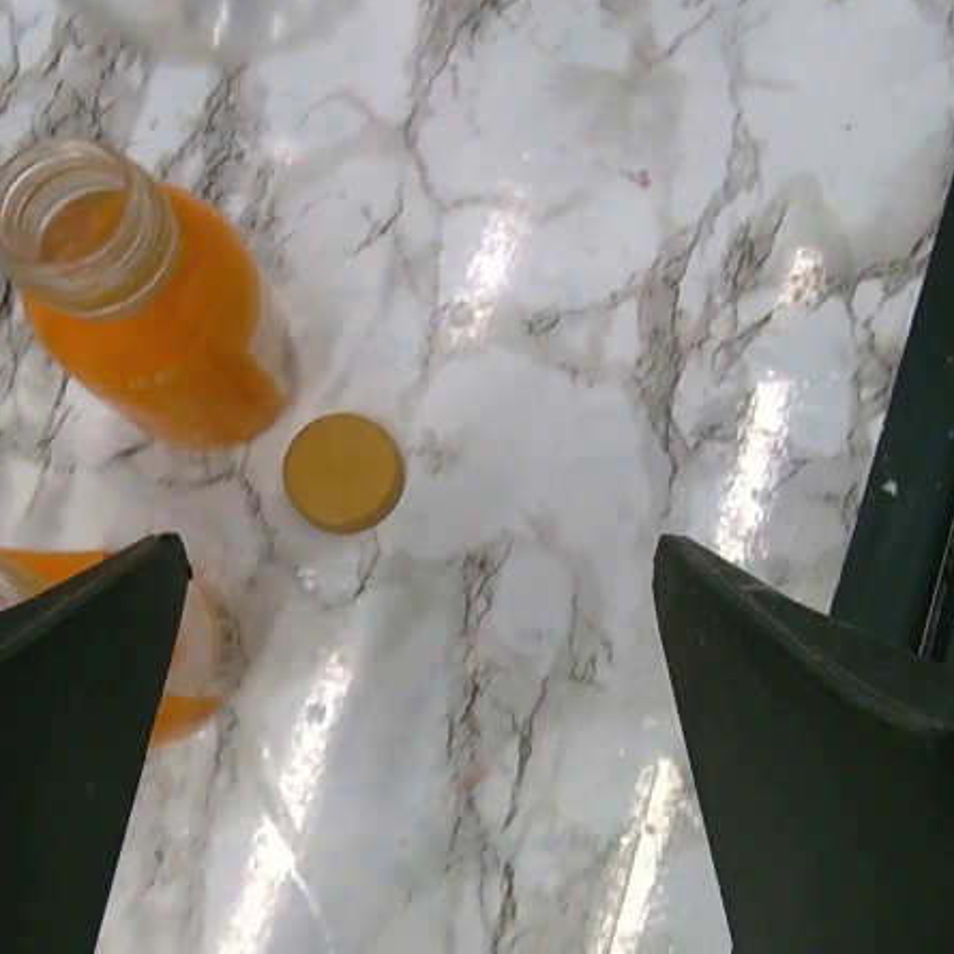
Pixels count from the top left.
More than 100 millimetres wide: is that true of the orange bottle near [142, 290]? Yes or no? No
Work out how far the orange bottle near [142, 290] is from the camera's viewpoint. 201 millimetres
